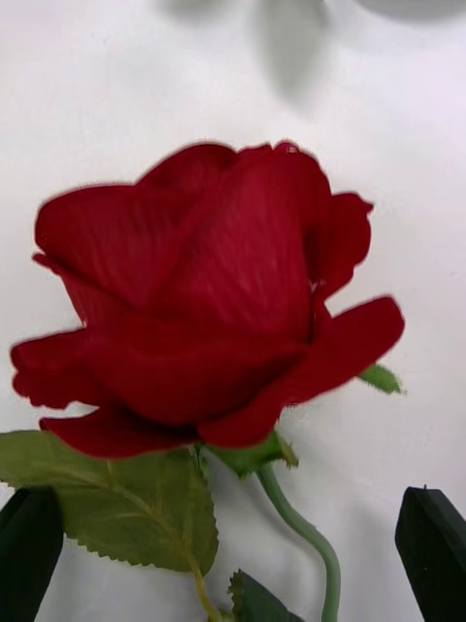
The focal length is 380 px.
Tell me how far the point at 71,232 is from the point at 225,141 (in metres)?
0.095

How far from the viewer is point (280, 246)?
2.95 inches

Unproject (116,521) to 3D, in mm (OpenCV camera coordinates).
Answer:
(-32, 59, 106)

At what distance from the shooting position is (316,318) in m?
0.087

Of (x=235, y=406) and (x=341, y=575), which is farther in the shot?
(x=341, y=575)

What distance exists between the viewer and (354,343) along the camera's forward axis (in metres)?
0.070

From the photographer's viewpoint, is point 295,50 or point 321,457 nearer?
point 321,457

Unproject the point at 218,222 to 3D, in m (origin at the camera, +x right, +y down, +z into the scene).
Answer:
(-0.002, -0.016, 0.069)

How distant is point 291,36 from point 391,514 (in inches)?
7.59

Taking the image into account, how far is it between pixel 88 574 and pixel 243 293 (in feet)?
0.364

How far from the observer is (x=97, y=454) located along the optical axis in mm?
79

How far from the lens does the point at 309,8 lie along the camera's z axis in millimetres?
163

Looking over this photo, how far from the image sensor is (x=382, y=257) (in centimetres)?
14.8

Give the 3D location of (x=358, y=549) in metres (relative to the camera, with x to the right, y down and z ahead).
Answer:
(0.044, 0.082, 0.129)

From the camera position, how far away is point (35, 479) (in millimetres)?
94

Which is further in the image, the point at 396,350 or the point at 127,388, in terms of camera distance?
the point at 396,350

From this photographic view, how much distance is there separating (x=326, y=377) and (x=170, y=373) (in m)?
0.029

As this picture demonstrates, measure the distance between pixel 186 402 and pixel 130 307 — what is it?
23 millimetres

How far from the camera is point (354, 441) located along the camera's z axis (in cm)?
13.5

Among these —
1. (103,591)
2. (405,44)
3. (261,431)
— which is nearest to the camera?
(261,431)

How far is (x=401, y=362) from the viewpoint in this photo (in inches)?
5.57

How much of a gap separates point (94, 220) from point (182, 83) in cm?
10.9

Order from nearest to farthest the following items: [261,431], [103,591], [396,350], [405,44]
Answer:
[261,431]
[103,591]
[396,350]
[405,44]
